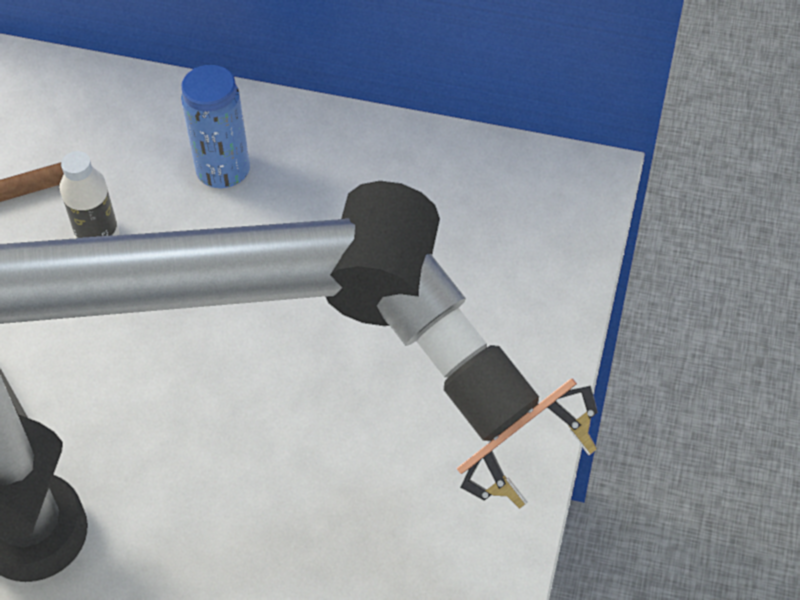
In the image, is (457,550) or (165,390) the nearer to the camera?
(457,550)

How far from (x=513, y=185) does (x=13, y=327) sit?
57.5 centimetres

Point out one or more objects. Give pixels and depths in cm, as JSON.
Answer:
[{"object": "jar", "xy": [215, 126], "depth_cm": 156.9}]

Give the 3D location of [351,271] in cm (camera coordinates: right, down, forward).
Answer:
(-3.7, -2.2, 111.5)

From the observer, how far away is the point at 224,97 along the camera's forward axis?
1548mm

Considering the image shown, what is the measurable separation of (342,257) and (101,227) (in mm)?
542

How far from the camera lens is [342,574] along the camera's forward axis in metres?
1.388

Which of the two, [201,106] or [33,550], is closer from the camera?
[33,550]

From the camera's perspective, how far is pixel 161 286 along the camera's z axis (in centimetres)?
109.3

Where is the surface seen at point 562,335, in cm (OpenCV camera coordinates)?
(17.2, 3.8, 154.1)

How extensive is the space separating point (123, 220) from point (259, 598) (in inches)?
19.25

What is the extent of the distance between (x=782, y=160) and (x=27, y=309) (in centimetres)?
203.8

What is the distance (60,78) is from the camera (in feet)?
5.788

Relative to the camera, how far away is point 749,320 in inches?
102.65

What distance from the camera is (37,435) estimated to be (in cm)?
130.8

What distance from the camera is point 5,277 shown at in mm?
1065

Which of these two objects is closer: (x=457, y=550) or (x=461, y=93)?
(x=457, y=550)

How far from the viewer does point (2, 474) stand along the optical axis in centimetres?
125.8
